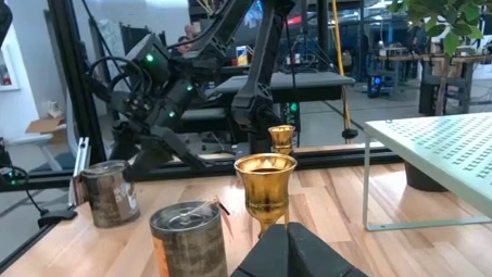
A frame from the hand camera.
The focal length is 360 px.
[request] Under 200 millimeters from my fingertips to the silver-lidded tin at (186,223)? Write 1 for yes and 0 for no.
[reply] 0
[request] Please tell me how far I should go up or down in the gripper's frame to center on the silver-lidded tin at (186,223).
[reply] 109 millimeters down
